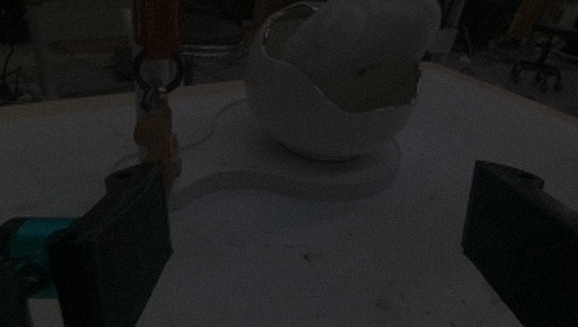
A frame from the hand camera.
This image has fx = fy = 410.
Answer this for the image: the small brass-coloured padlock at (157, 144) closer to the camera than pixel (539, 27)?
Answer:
Yes.
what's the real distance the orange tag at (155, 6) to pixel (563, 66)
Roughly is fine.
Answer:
4696mm.
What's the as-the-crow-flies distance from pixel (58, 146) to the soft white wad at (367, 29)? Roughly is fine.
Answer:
242mm.
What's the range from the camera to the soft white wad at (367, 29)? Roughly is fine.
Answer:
253mm.
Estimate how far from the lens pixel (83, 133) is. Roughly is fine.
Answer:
331mm.
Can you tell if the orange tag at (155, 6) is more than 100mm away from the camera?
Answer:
Yes.
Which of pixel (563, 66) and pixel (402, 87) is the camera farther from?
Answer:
Pixel (563, 66).
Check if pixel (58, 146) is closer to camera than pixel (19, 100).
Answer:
Yes.
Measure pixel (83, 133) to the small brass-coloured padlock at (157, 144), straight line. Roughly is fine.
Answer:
125mm.
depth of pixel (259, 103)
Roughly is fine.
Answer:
302mm.
